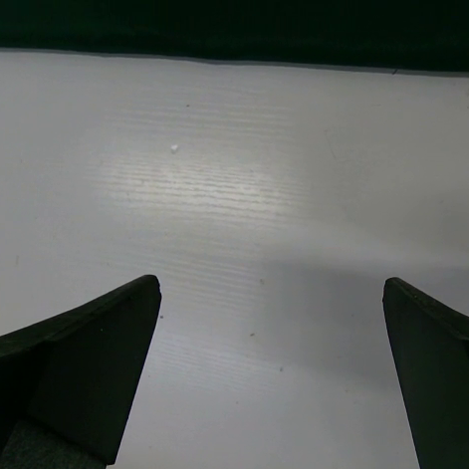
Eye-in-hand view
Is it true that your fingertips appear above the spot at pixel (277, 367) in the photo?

yes

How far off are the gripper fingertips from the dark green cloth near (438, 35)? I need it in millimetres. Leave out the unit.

187

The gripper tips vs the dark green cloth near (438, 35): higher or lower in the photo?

lower

